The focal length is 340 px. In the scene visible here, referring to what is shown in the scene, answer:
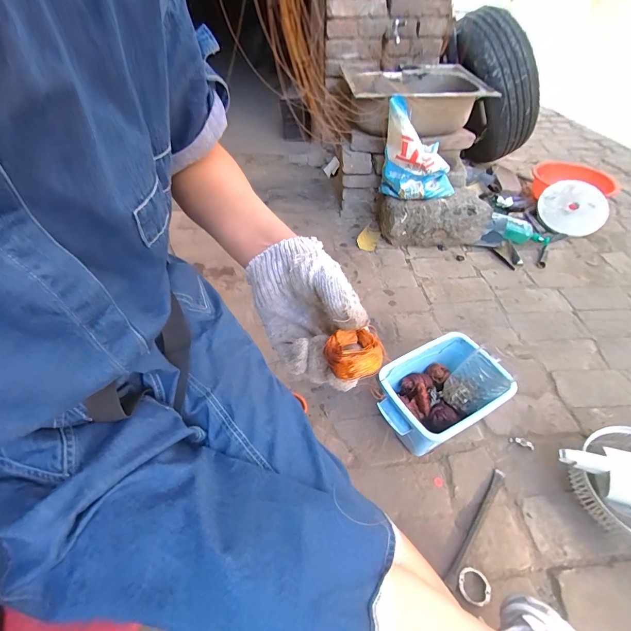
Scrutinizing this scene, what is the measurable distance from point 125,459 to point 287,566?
182 millimetres

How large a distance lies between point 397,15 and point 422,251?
96.8cm

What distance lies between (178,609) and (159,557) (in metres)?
0.042

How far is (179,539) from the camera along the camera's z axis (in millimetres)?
301

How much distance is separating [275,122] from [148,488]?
1.849m

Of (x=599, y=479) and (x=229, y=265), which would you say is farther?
(x=229, y=265)

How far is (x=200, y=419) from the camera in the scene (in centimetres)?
40.9

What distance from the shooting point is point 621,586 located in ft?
2.032

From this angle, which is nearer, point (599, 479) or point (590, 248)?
point (599, 479)

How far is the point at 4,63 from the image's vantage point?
0.151m

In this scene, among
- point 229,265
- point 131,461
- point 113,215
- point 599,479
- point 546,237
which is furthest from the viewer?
point 546,237

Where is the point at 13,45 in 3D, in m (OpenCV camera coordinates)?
(-0.135, -0.121, 0.151)

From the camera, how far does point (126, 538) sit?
301mm

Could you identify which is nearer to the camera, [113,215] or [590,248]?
[113,215]

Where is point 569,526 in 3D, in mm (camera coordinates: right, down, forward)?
(509, 424, 675)

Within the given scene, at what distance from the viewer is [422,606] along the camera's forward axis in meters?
0.377

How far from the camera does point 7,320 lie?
205mm

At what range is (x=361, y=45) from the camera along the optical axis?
139.5 cm

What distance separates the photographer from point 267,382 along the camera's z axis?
1.512 feet

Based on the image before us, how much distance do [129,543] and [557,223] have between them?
1859mm

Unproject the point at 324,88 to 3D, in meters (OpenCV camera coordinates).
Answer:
(0.043, -1.081, 1.605)

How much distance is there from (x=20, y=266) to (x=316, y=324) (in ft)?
0.655

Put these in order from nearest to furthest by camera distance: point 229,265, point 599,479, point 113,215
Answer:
point 113,215 < point 599,479 < point 229,265
